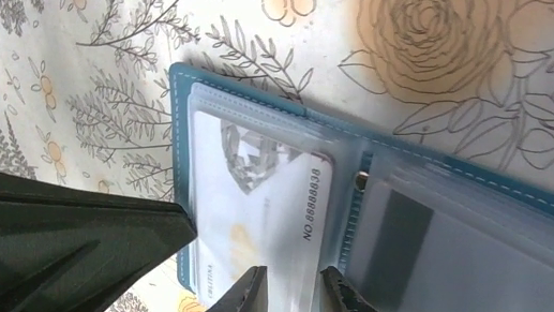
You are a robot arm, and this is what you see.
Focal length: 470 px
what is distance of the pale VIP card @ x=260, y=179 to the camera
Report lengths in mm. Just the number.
150
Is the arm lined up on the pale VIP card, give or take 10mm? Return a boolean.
false
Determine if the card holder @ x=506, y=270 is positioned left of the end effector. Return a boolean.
false
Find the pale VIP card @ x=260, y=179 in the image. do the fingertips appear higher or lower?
lower
